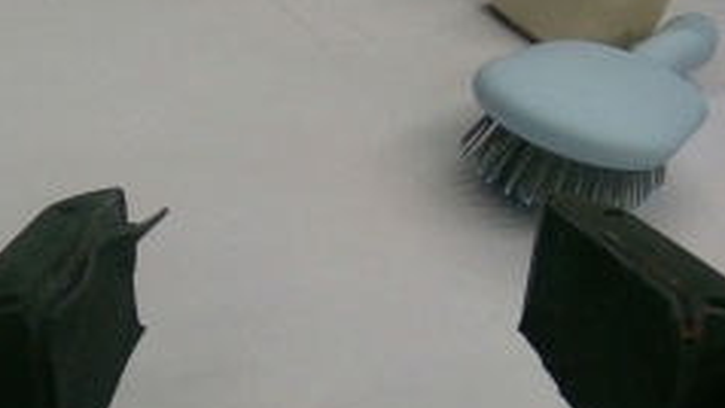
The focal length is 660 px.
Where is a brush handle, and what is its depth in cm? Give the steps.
Pixel: (680, 44)
Edge pixels: (663, 24), (697, 67)
Span in the image = sqrt((697 - 663)^2 + (67 - 24)^2) = 55 px
Actual span ≈ 2.7 cm
Depth = focal length * actual span / span in the image = 660 * 2.7 / 55 = 32.4 cm
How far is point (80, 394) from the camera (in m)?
0.083
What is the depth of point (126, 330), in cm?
10.0
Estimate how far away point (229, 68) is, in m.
0.288
